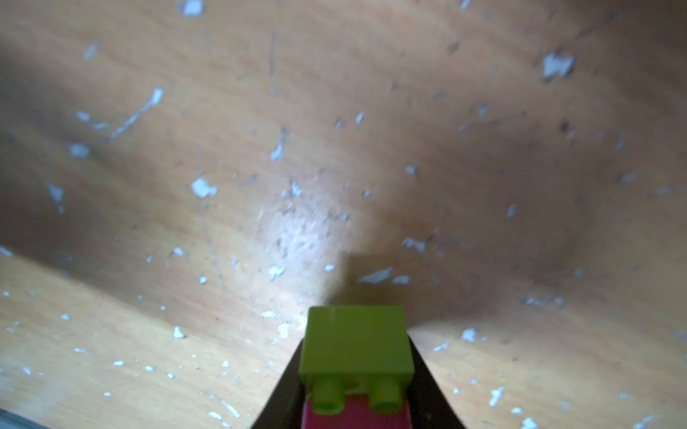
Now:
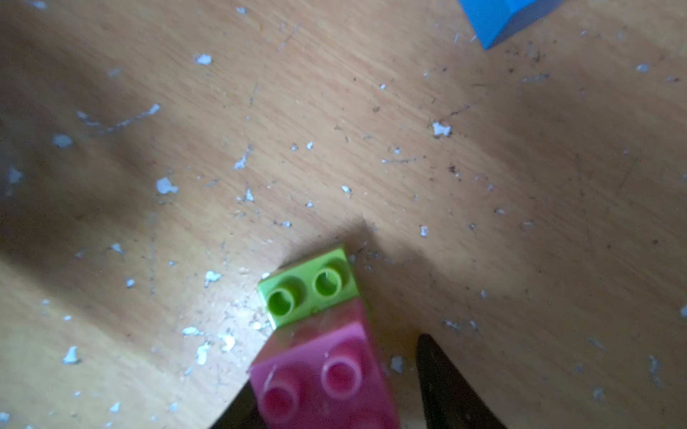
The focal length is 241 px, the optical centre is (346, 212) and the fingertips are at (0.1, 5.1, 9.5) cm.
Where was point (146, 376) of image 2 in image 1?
[242, 345]
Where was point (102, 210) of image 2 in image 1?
[152, 219]
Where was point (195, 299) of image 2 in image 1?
[265, 290]
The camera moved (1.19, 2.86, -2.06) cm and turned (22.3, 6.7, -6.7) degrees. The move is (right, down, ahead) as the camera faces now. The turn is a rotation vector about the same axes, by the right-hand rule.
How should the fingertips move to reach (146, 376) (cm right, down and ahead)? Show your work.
In image 1: (242, 345)
Lens distortion: small
With the camera's turn undone = (242, 345) rotated by (-22.3, -6.7, 6.7) degrees = (125, 508)
Parallax in y = 508 - 376 = 132 px
Pixels from centre = 508 - 212 = 296 px
Depth = (focal length * move down - pixels from centre * move ahead) / parallax = (241 * 2.86 - 296 * (-2.06)) / 132 = (689.26 - (-609.76)) / 132 = 1299.02 / 132 = 9.8 cm
Right of the camera ≈ -8.2 cm
Down from the camera ≈ 6.3 cm
From the fingertips = (right, down, depth) - fingertips = (-8.2, 6.3, 9.8) - (0.1, 5.1, 9.5) = (-8.3, 1.2, 0.3) cm
Between the fingers? no
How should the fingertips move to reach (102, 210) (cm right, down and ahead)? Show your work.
In image 1: (152, 219)
Lens distortion: small
With the camera's turn undone = (152, 219) rotated by (-22.3, -6.7, 6.7) degrees = (77, 295)
Parallax in y = 295 - 210 = 85 px
Pixels from centre = 295 - 212 = 83 px
Depth = (focal length * move down - pixels from centre * move ahead) / parallax = (241 * 2.86 - 83 * (-2.06)) / 85 = (689.26 - (-170.98)) / 85 = 860.24 / 85 = 10.1 cm
Right of the camera = (x - centre x) * depth / focal length = (102 - 346) * 10.1 / 241 = -10.2 cm
Down from the camera = (y - centre y) * depth / focal length = (210 - 212) * 10.1 / 241 = -0.1 cm
From the fingertips = (right, down, depth) - fingertips = (-10.2, -0.1, 10.1) - (0.1, 5.1, 9.5) = (-10.3, -5.2, 0.6) cm
Between the fingers? no
